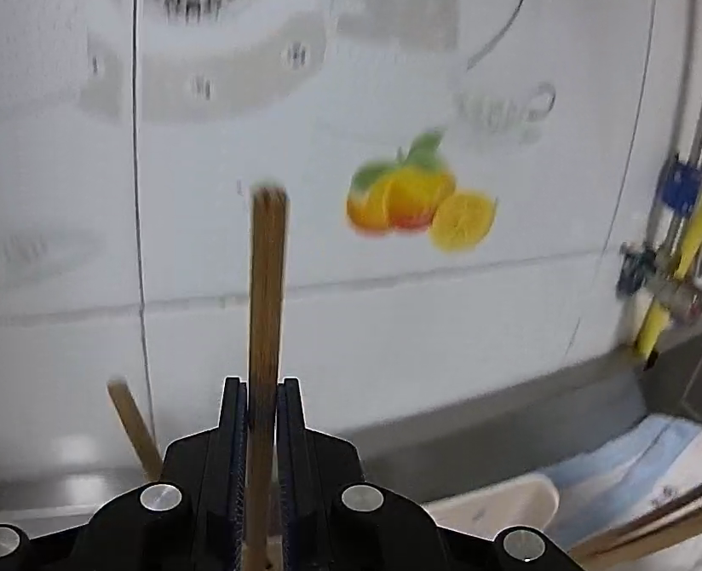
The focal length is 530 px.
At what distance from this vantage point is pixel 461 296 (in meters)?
0.324

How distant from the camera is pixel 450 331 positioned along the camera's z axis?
33.5 centimetres

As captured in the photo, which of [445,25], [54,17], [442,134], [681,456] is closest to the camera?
[54,17]

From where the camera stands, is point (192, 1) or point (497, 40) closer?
point (192, 1)

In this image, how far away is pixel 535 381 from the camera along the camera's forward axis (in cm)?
41.1

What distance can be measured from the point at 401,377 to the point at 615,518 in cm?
28.7

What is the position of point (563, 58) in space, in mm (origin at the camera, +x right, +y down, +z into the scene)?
(130, -130, 272)

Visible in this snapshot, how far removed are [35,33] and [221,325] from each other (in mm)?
163

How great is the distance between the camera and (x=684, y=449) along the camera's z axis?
1.557ft

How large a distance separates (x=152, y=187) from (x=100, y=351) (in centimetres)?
8.8

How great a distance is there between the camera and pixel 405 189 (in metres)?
0.266

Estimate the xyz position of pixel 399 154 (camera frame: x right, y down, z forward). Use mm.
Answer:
(25, -64, 254)

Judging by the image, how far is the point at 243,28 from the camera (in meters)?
0.191

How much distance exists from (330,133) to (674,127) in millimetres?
307

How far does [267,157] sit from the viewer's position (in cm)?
22.4

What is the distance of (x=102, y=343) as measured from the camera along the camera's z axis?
0.232 metres

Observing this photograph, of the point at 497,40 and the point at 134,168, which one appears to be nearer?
the point at 134,168
